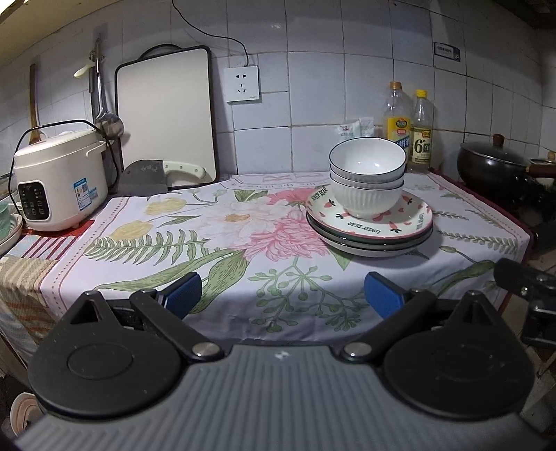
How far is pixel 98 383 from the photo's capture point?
1.51 inches

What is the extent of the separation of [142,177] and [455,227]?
2.335ft

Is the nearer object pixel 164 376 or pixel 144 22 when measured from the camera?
pixel 164 376

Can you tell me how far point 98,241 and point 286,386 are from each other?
0.50m

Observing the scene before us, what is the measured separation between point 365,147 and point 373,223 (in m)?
0.13

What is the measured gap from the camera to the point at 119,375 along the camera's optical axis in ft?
0.14

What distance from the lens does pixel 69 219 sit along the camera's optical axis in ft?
1.44

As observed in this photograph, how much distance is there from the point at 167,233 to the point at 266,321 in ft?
0.78

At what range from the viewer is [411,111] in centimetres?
62.6

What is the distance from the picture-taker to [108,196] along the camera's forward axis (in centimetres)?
61.5

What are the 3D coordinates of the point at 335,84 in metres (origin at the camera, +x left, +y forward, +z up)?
(-0.148, 0.616, 0.344)

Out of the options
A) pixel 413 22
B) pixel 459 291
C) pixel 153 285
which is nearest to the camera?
pixel 153 285

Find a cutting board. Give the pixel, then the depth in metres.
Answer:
(167, 115), 0.576 metres

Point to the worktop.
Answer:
[21,274]

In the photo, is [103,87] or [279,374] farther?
[103,87]

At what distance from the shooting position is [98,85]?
1.705 feet

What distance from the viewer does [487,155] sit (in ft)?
1.64

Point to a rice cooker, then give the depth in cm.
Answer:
[59,177], 39.7 cm

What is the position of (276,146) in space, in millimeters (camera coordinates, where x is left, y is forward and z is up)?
(8, 679, 181)

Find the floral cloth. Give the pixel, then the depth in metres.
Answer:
(181,243), 0.398 metres

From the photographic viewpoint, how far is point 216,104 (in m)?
0.61

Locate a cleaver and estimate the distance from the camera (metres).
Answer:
[156, 173], 0.599 metres
